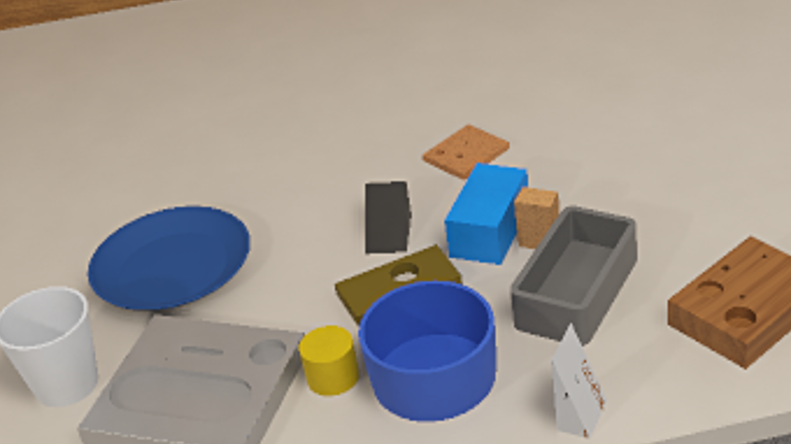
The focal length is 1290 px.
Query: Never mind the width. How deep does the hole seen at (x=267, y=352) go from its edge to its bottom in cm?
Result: 1 centimetre
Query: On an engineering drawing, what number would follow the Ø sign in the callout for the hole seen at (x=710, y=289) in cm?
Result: 2 centimetres
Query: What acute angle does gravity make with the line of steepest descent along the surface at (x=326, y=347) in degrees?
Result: 89 deg
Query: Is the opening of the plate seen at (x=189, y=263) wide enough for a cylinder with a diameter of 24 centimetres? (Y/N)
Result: N
